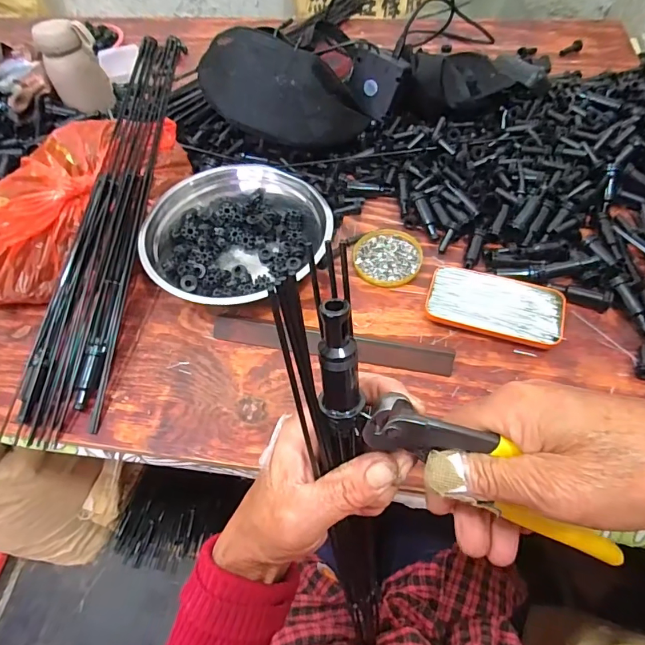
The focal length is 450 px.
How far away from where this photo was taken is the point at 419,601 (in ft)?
1.640

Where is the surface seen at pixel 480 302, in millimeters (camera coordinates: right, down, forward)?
(180, -23, 506)

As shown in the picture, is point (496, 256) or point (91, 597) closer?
point (496, 256)

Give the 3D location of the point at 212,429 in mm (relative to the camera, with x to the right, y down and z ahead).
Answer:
(-113, 111, 461)

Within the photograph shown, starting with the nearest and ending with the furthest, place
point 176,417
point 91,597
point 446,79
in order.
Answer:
point 176,417
point 446,79
point 91,597

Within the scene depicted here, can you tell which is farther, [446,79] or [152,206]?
[446,79]

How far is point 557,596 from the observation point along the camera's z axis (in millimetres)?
997

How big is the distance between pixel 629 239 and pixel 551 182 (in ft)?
0.380

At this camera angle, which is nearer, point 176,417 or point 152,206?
point 176,417

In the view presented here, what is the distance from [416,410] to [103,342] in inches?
15.54

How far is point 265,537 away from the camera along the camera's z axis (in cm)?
24.3

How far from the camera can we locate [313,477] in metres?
0.247

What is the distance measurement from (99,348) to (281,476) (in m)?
0.332

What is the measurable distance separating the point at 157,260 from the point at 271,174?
17.4 centimetres

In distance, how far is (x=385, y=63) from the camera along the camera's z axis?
24.18 inches

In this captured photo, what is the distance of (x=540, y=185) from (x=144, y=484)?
1.046m

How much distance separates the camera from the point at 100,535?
1.085m

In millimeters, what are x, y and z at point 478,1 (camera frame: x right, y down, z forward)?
(489, -1003, 1396)

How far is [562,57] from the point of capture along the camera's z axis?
82.2cm

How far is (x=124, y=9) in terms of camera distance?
1.804 metres

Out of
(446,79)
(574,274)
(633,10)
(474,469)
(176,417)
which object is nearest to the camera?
(474,469)

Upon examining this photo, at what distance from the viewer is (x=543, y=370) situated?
0.472 m

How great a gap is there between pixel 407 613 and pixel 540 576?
0.709m
